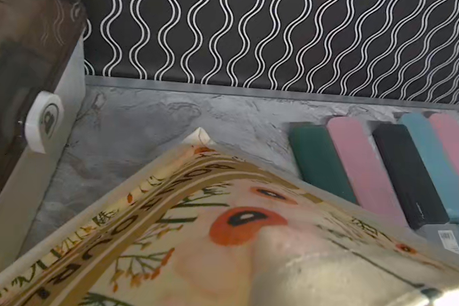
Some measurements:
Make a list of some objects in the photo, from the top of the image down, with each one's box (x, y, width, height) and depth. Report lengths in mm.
1. pink case: [327, 117, 81, 110]; 602 mm
2. black case: [373, 124, 76, 106]; 608 mm
3. dark green case: [289, 125, 69, 79]; 586 mm

